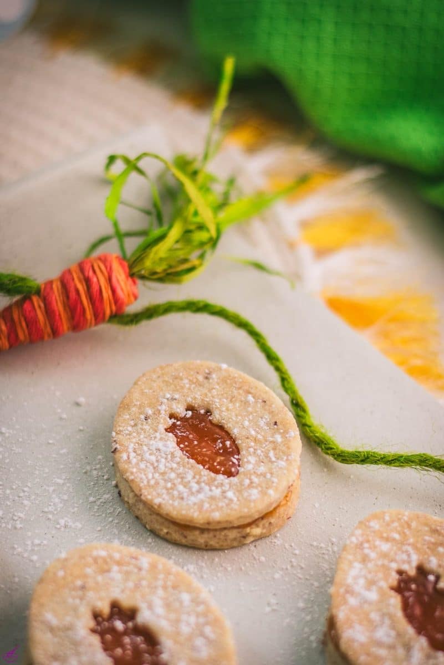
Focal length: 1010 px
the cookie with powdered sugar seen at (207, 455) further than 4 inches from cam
Yep.
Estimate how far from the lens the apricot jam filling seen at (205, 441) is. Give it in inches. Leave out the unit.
10.2
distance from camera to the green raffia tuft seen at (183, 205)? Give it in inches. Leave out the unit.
12.7
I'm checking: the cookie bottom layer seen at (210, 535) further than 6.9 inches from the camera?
Yep.
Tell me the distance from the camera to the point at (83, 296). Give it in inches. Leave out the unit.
11.2
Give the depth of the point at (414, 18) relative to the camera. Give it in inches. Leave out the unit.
14.8
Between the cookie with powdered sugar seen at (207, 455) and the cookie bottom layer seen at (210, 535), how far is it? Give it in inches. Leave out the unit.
0.8
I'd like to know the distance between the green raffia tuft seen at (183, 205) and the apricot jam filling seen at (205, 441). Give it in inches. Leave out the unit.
3.7
